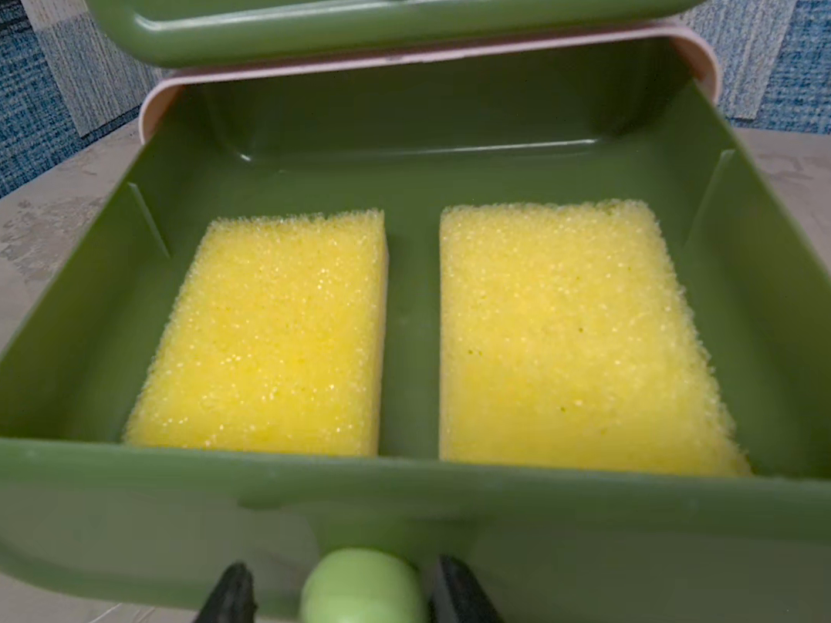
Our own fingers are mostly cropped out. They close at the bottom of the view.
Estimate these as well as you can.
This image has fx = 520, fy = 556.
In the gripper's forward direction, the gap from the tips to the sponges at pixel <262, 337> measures 0.08 m.
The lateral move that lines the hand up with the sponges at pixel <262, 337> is 0.03 m to the left.
